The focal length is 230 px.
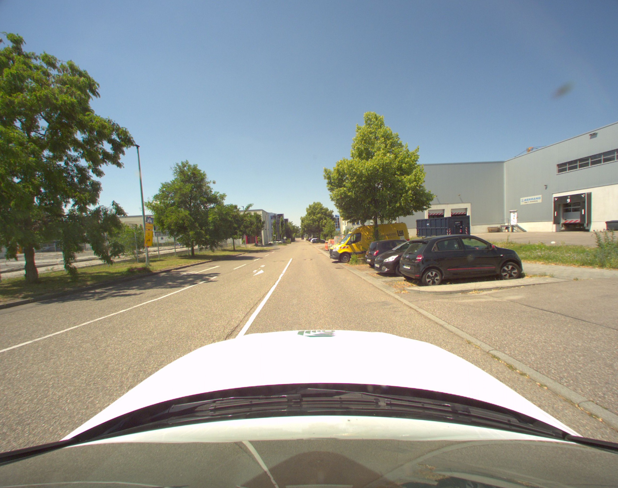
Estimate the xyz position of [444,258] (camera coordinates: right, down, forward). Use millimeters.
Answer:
(4062, 480, 7142)

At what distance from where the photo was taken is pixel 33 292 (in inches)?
330

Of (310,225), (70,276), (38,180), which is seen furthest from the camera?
(310,225)

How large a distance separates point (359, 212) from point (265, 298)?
9.27 metres

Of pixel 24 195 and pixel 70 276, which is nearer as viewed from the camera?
pixel 24 195

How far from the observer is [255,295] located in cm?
725

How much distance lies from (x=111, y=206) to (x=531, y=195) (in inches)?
1838

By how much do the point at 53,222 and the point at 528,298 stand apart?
16.0 m

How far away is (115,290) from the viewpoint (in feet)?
30.4

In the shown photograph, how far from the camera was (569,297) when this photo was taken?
490cm

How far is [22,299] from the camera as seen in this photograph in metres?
7.30

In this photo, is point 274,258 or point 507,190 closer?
point 274,258

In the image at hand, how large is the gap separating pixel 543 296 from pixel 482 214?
39.3m

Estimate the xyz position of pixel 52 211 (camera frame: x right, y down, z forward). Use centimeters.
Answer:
(-1127, -131, 998)

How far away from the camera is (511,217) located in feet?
115

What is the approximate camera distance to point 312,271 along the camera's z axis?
1296cm

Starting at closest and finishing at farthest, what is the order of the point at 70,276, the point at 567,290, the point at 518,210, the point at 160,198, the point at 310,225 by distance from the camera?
1. the point at 567,290
2. the point at 70,276
3. the point at 160,198
4. the point at 518,210
5. the point at 310,225

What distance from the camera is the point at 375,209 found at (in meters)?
13.6

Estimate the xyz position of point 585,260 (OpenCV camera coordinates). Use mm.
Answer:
(9629, 613, 8171)

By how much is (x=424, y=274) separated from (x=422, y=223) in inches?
1010

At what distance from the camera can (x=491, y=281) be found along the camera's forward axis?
6710 millimetres

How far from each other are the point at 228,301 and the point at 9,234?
23.0 ft

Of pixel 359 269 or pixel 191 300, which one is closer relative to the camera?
pixel 191 300
